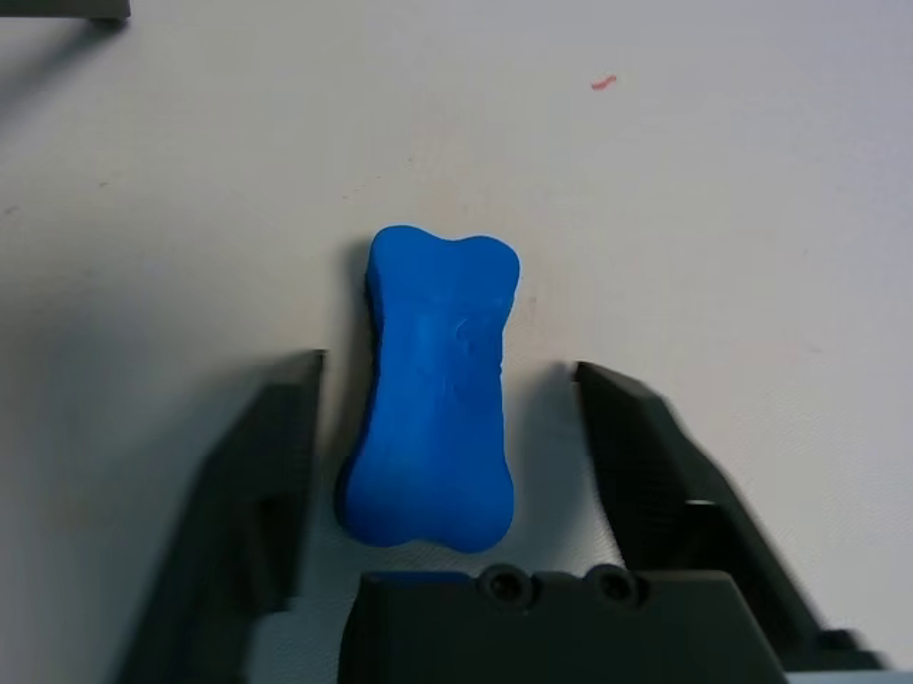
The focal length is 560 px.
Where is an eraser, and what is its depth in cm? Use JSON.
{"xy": [435, 394], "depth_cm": 12.0}
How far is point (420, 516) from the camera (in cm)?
11.3
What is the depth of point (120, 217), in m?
0.139
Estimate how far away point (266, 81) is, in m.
0.151
